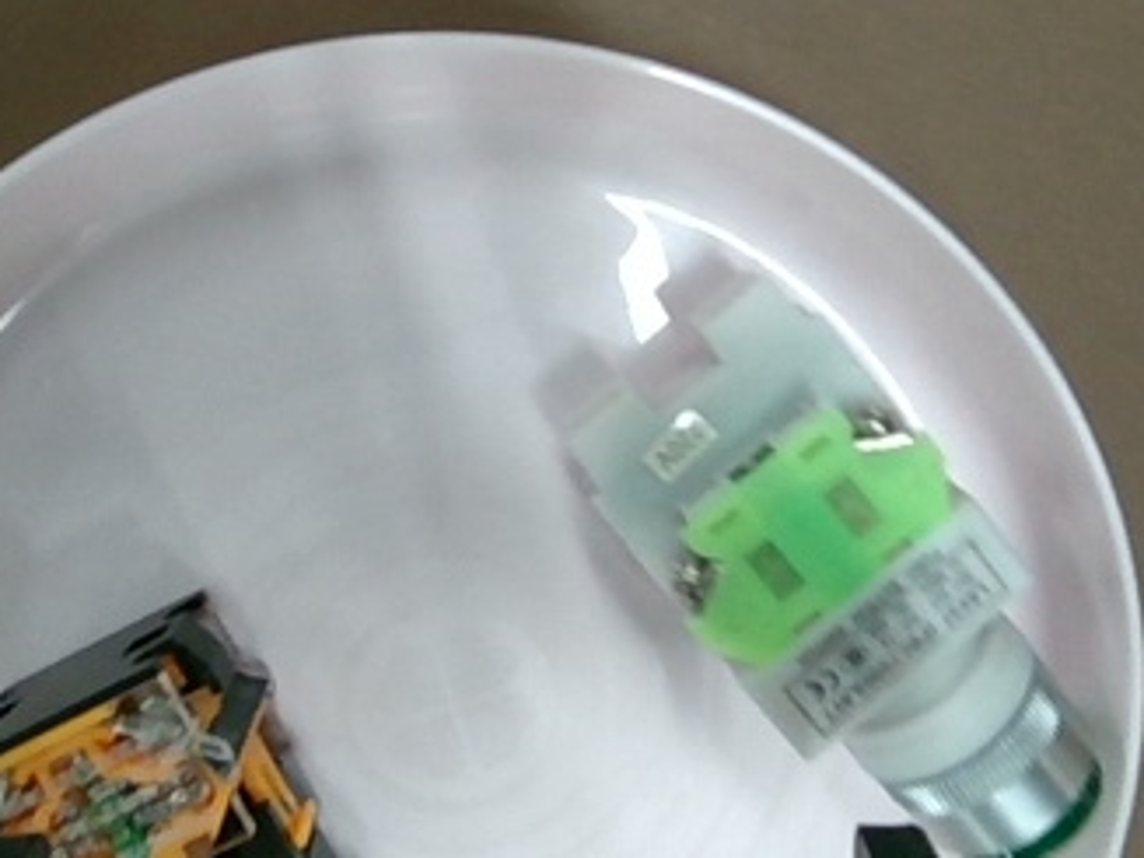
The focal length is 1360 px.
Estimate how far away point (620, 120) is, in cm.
16.7
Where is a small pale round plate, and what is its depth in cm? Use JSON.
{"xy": [236, 344], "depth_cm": 17.9}
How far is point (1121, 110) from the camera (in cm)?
18.5
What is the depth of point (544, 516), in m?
0.188
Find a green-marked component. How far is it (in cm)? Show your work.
Location: (827, 509)
Edge pixels: (695, 618), (914, 438)
Size in the image = sqrt((914 - 695)**2 + (618 - 438)**2) = 283 px
Physical size ~ 3.4 cm
Distance = focal length * physical size / size in the image = 1360 * 3.4 / 283 = 16.3 cm
